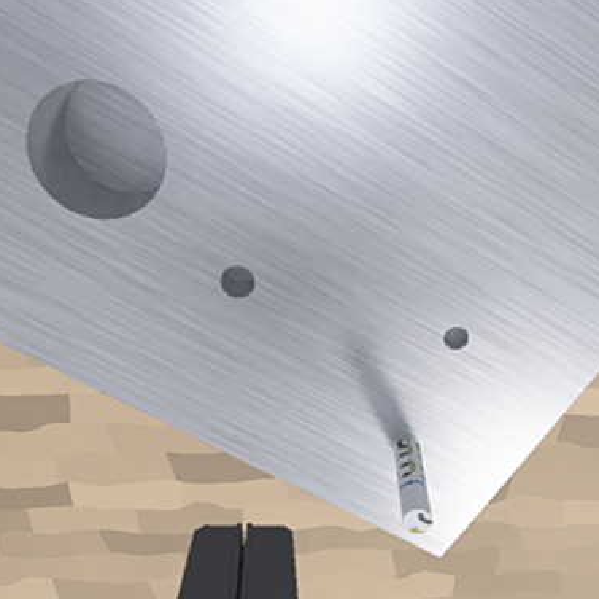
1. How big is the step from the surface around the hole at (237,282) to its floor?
approximately 0.9 centimeters
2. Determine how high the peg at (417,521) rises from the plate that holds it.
approximately 2.4 centimeters
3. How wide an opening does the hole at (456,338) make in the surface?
approximately 0.5 centimeters
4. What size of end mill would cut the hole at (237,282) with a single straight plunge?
approximately 0.7 centimeters
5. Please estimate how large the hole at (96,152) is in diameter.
approximately 2.7 centimeters
